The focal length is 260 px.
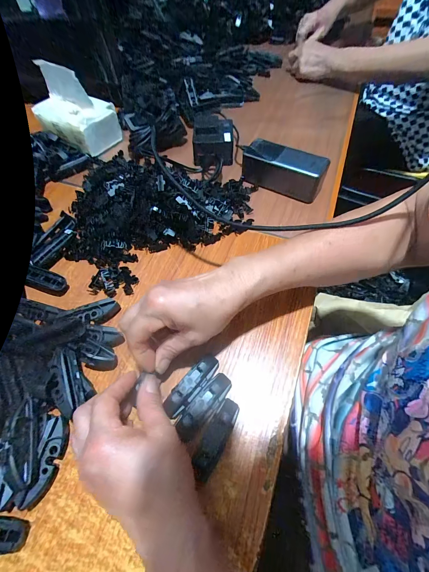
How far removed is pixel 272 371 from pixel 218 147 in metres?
0.379

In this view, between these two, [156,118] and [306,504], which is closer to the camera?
[306,504]

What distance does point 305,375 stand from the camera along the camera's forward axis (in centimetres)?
37.4

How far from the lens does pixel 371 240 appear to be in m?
0.265

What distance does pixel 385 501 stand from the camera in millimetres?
205

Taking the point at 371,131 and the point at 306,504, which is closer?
the point at 306,504

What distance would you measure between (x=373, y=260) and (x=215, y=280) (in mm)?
170

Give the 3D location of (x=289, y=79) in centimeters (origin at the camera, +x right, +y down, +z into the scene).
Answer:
(20.0, -54.9, 68.8)

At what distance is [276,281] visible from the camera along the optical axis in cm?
25.0

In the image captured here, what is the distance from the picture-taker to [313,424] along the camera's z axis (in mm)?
321

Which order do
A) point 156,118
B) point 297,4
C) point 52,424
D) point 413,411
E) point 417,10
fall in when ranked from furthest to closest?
point 297,4
point 417,10
point 156,118
point 52,424
point 413,411

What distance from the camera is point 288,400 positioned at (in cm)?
27.1

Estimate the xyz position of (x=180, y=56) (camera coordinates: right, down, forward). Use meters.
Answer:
(-0.094, -0.629, 0.707)

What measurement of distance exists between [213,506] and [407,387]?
0.194 metres

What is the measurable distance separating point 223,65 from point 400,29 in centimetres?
44.0

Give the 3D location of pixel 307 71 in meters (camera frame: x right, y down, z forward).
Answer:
(0.229, -0.528, 0.637)

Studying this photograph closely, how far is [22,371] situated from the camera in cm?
27.4

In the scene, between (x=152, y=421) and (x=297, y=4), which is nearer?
(x=152, y=421)

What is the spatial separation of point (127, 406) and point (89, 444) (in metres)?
0.074

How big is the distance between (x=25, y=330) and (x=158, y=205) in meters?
0.226

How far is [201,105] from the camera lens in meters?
0.585

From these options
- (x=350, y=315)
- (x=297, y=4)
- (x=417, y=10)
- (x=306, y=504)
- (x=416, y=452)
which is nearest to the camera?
(x=416, y=452)

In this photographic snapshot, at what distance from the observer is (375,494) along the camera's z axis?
0.214m
